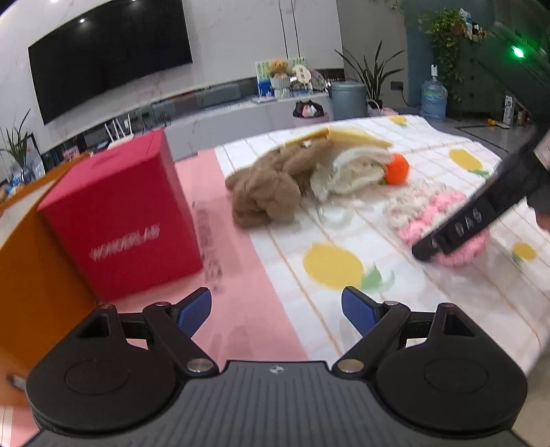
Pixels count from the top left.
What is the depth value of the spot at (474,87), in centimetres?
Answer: Along the camera's viewing axis, the spot at (474,87) is 181.5 cm out.
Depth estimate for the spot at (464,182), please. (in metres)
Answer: The spot at (464,182) sits 0.293 m from the camera.
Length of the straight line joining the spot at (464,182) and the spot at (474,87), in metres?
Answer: The spot at (464,182) and the spot at (474,87) are 2.810 m apart.
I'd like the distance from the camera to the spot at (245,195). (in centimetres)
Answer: The spot at (245,195) appears at a camera distance of 24.2 cm.
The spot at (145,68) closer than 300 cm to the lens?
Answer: Yep.
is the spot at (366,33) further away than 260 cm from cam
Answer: Nope.
